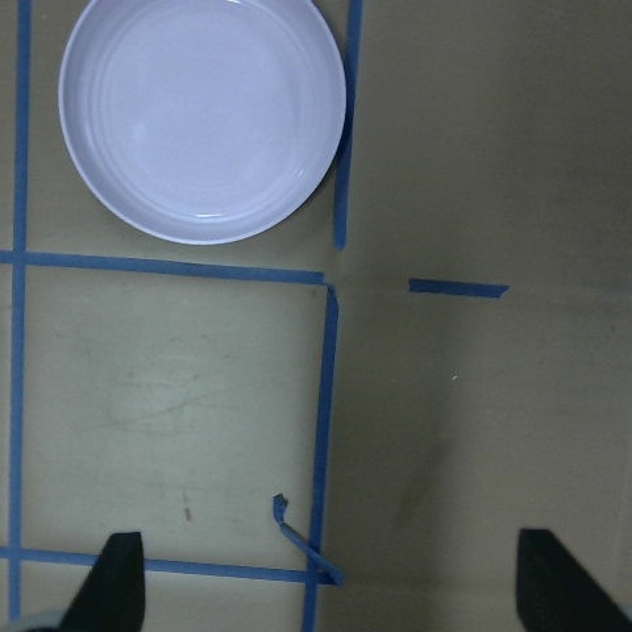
Prompt: What is the up/down distance the TCP must travel in the tool frame to align with the white plate near x=202, y=119 in millimetres? Leave out the unit. Count down as positive.
Response: -172

Prompt: Looking at the image, is the white plate near x=202, y=119 situated on the gripper's left or right?
Response: left

Prompt: how far ahead along the gripper direction is the white plate near x=202, y=119
(in millimetres) Leave out the unit.
Response: 304

